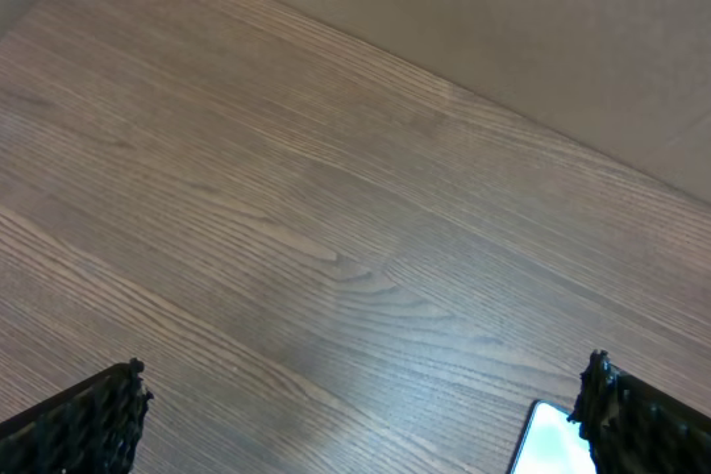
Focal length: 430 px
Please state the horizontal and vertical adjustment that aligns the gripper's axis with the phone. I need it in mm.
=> right 190 millimetres; down 279 millimetres
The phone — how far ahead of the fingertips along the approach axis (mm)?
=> 195 millimetres
